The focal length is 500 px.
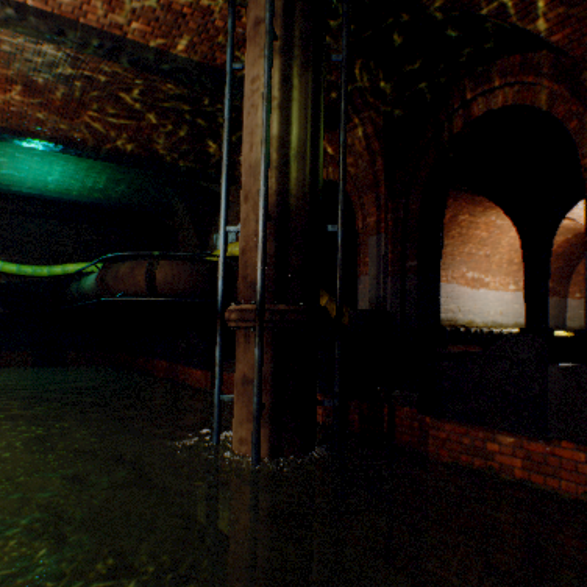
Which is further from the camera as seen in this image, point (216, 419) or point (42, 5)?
point (42, 5)

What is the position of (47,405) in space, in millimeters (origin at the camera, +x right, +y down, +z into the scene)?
(-8644, 3977, 18053)

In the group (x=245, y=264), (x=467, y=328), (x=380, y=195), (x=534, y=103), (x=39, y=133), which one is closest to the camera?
(x=245, y=264)

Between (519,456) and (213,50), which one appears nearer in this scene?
(519,456)

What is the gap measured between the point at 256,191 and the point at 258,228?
1.47ft

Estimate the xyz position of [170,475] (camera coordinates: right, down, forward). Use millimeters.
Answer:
(-3316, 5005, 13756)

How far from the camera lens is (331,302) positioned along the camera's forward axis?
38.6 feet

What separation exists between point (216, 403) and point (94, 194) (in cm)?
1238

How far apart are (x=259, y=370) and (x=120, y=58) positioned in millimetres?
5445

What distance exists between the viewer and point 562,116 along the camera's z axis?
7.13 meters

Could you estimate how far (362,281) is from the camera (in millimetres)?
10574

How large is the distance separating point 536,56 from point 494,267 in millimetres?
13016

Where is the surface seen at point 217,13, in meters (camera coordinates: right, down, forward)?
(-1.03, -3.91, 7.16)

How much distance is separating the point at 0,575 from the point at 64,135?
973 centimetres

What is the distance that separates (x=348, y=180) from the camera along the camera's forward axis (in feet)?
36.8

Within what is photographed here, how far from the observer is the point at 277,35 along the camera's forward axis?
601 cm

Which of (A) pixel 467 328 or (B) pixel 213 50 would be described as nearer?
(B) pixel 213 50

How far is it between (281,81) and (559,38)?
12.0ft

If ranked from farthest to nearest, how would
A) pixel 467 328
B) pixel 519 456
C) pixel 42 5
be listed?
pixel 467 328 > pixel 42 5 > pixel 519 456

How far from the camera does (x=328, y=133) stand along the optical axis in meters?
10.3

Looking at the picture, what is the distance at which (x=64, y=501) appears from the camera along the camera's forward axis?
1532 cm

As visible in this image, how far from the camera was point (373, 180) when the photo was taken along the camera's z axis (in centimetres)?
1006

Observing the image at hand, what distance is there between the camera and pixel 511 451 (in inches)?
195
